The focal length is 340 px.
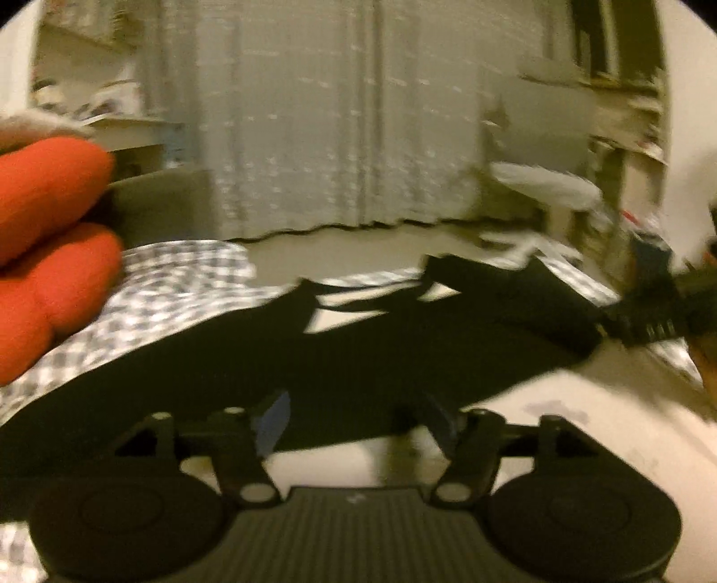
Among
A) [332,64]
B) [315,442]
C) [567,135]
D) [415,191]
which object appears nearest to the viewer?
[315,442]

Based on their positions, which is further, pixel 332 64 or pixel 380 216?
pixel 380 216

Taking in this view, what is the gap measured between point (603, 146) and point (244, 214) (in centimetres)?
184.0

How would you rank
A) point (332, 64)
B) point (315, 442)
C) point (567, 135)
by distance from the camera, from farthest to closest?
1. point (332, 64)
2. point (567, 135)
3. point (315, 442)

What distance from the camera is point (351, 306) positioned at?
0.291 m

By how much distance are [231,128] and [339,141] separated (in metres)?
0.567

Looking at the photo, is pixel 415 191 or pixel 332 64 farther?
pixel 415 191

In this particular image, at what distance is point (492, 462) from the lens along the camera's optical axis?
0.235 ft

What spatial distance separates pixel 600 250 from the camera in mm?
1508

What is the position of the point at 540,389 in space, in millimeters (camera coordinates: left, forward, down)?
(-130, 206, 50)

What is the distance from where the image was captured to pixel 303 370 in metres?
0.219

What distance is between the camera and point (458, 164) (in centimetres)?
174.5

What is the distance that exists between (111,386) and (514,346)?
305 mm

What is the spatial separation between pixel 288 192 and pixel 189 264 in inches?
51.44

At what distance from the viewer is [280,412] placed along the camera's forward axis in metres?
0.124

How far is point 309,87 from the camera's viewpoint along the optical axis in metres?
1.400

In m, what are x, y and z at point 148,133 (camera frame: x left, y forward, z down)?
(0.864, 1.053, -0.771)

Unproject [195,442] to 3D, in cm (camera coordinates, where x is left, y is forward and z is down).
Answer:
(4.6, 8.4, 3.6)

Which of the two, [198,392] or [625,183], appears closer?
[198,392]

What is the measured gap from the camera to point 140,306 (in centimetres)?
32.4

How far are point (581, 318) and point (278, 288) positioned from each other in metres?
0.317

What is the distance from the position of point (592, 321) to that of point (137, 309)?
0.464 metres

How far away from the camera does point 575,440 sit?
0.076 m
